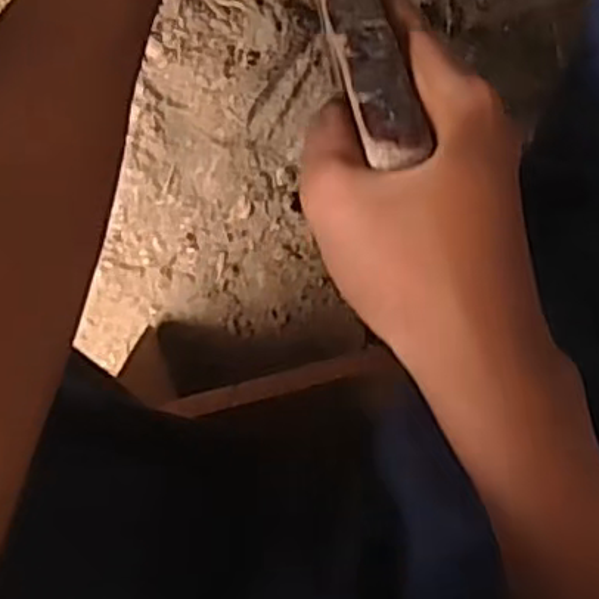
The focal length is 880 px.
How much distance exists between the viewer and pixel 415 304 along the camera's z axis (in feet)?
0.825

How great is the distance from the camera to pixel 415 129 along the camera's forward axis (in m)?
0.256

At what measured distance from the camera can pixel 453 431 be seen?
0.837 ft

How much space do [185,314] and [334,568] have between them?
24.7cm

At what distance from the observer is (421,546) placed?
1.163 ft

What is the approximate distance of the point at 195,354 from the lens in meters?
0.575

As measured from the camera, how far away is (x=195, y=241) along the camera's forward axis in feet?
1.810

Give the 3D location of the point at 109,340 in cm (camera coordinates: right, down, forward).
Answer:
(-11.7, 2.2, 57.3)

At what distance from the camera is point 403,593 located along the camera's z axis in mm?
350

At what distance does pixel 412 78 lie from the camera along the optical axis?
0.892 feet

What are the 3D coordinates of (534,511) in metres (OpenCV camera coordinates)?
(0.065, 0.057, 0.250)

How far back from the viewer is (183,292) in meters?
0.562

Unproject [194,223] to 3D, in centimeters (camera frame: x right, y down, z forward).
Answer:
(-6.4, -4.8, 54.9)
